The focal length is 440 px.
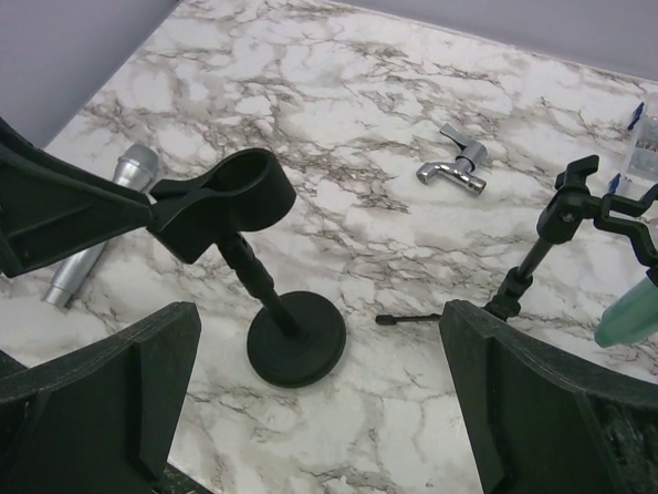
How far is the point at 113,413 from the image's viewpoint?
9.3cm

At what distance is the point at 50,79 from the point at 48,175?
55.7 cm

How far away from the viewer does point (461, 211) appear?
21.10 inches

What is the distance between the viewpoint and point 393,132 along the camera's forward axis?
23.71 inches

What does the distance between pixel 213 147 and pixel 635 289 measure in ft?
1.75

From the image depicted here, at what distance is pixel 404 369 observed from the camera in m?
0.46

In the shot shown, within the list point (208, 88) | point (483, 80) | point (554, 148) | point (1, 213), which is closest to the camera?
point (1, 213)

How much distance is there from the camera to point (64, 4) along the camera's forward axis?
665 mm

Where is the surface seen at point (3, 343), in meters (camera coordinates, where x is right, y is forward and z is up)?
(-0.398, 0.531, -0.118)

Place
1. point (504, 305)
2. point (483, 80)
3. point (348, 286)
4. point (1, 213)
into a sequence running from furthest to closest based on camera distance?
point (483, 80) → point (348, 286) → point (504, 305) → point (1, 213)

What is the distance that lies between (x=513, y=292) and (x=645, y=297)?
0.08 meters

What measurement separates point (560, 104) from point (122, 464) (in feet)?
2.17

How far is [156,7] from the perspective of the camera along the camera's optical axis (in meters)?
0.81

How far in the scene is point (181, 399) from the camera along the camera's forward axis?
13.4 cm

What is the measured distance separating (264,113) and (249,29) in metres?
0.20

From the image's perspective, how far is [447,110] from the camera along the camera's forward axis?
60.9cm

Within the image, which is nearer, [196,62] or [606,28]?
[606,28]

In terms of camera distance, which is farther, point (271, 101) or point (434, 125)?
point (271, 101)

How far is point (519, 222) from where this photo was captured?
519mm

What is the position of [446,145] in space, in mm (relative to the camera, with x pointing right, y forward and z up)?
(158, 582, 136)

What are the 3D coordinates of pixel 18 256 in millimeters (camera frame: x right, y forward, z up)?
(-179, 251, -5)

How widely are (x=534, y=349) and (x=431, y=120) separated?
556mm
